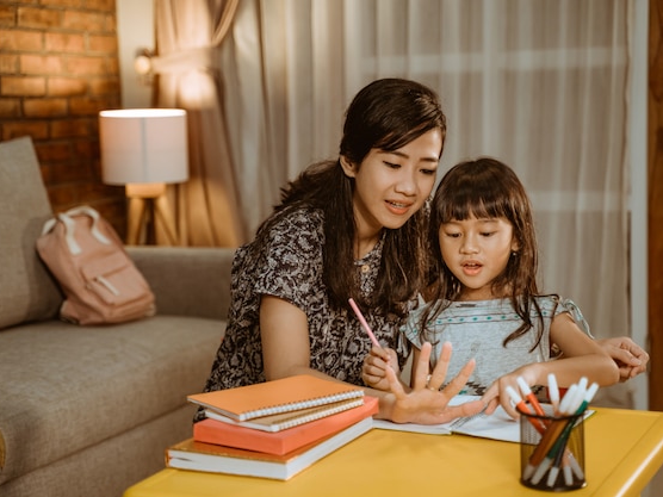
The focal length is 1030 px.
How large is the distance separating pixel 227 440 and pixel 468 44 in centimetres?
255

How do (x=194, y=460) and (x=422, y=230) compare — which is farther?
(x=422, y=230)

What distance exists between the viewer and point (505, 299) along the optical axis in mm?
1917

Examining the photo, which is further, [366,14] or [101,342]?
[366,14]

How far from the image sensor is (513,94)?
11.9 ft

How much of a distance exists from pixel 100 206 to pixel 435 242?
95.6 inches

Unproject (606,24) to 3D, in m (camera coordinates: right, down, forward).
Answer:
(0.92, -0.75, 3.46)

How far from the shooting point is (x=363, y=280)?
200cm

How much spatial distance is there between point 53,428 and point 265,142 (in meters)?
1.90

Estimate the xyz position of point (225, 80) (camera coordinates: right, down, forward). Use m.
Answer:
(-0.42, -0.67, 4.10)

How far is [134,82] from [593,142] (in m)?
1.89

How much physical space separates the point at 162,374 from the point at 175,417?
0.53ft

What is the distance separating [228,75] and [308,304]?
2.32 metres

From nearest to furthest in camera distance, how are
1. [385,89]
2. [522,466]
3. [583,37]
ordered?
1. [522,466]
2. [385,89]
3. [583,37]

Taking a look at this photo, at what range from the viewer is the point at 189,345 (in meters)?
3.00

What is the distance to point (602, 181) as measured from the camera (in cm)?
352

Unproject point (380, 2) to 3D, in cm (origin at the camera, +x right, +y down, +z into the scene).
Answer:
(18, -90, 379)

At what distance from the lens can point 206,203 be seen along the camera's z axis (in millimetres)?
4158

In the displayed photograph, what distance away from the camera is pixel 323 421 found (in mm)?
1464

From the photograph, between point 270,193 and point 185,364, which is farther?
point 270,193

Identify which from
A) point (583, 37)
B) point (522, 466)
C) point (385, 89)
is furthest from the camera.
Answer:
point (583, 37)

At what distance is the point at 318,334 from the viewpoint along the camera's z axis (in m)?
1.99

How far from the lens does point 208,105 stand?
162 inches
